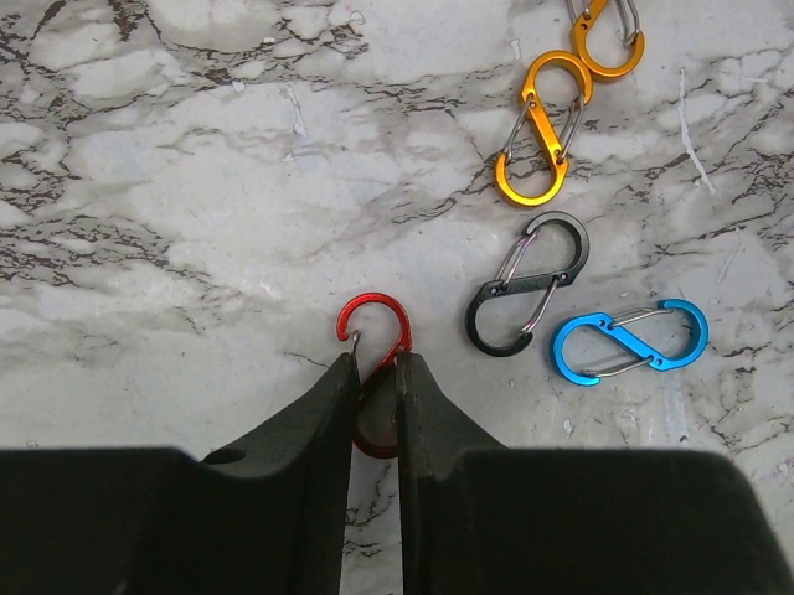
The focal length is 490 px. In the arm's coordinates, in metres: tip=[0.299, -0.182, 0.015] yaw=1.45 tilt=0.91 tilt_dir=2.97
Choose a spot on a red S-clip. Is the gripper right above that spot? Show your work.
Red S-clip: at (367, 446)
Where the gripper would land: (377, 363)
Gap right in the image ~ -0.003 m
Gap up in the image ~ -0.026 m
Image right, in the arm's axes = (cos(yaw), sin(yaw)) = (cos(1.45), sin(1.45)) = (0.121, 0.993)
Image up, in the arm's axes = (-sin(yaw), cos(yaw)) = (-0.993, 0.121)
Move = gap right * image right + gap up * image up = -0.003 * (0.121, 0.993) + (-0.026) * (-0.993, 0.121) = (0.025, -0.006) m
New position = tip + move = (0.299, -0.182) + (0.025, -0.006) = (0.324, -0.188) m
Length of the move = sqrt(0.025**2 + (-0.006)**2) = 0.026 m
Lined up (within 0.02 m)? 0.026 >= 0.02, so no
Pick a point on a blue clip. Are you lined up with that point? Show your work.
Blue clip: at (611, 325)
Where the gripper would land: (377, 363)
Gap right in the image ~ 0.073 m
Gap up in the image ~ 0.012 m
Image right, in the arm's axes = (cos(yaw), sin(yaw)) = (cos(1.45), sin(1.45)) = (0.121, 0.993)
Image up, in the arm's axes = (-sin(yaw), cos(yaw)) = (-0.993, 0.121)
Move = gap right * image right + gap up * image up = 0.073 * (0.121, 0.993) + 0.012 * (-0.993, 0.121) = (-0.003, 0.074) m
New position = tip + move = (0.299, -0.182) + (-0.003, 0.074) = (0.296, -0.108) m
Length of the move = sqrt((-0.003)**2 + 0.074**2) = 0.074 m
Lined up (within 0.02 m)? 0.074 >= 0.02, so no
